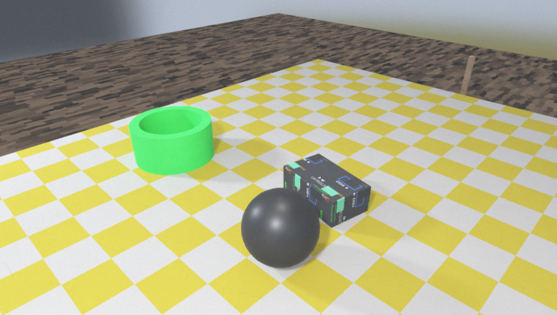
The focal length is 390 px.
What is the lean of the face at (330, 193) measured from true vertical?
90°

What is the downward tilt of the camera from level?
30°

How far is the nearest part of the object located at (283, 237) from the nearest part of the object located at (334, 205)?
3 cm

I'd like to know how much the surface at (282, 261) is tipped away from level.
75°

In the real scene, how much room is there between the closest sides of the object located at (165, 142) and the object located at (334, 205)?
11 cm

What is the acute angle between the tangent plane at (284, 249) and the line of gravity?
10°

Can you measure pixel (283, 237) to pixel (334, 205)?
9 cm

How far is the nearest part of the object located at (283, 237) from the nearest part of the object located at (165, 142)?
15 cm

